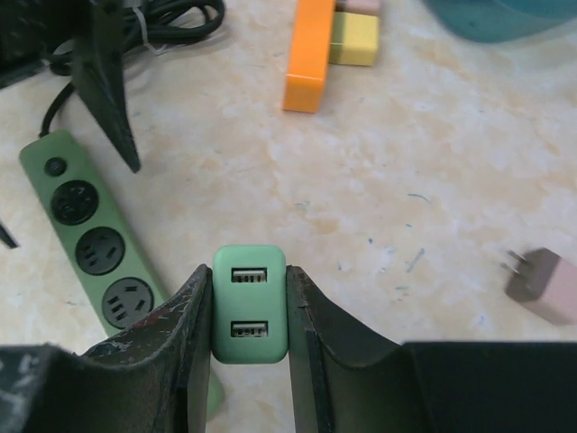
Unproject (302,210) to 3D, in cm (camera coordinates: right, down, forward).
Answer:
(1.1, -0.5, 32.7)

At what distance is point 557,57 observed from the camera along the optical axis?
15.38 inches

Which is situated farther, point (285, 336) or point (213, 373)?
point (213, 373)

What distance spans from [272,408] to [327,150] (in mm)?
212

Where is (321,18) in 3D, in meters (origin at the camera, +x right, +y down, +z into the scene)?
(0.027, -0.164, 0.325)

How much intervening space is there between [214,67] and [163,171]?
0.114 metres

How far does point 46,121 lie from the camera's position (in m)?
0.325

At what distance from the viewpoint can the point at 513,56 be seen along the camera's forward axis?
38.8 centimetres

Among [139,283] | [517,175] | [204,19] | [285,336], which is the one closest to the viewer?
[285,336]

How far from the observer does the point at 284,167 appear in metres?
0.338

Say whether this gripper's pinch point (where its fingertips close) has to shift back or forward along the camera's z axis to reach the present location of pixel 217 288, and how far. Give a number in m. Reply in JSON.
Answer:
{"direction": "back", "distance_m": 0.020}

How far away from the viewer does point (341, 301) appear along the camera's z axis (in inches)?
12.07

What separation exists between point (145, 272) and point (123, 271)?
15 mm

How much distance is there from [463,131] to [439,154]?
0.113ft

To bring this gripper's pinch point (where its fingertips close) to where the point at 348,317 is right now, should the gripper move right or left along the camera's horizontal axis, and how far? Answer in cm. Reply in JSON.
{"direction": "right", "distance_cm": 2.7}

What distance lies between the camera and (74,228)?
28.1 cm

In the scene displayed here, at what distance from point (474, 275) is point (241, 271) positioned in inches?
9.96

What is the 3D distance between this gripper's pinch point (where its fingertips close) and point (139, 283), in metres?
0.156

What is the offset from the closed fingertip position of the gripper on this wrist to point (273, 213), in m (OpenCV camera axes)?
(0.000, -0.024, 0.176)

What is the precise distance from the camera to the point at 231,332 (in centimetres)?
12.9

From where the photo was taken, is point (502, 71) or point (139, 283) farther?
point (502, 71)

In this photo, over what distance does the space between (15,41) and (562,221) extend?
411 mm

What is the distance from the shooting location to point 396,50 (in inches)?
15.04

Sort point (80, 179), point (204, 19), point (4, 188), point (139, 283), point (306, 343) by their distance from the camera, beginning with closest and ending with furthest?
point (306, 343) → point (139, 283) → point (80, 179) → point (4, 188) → point (204, 19)

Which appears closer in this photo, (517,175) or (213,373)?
(213,373)

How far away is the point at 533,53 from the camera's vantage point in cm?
39.1

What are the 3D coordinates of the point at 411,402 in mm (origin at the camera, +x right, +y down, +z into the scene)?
(11, 17, 37)
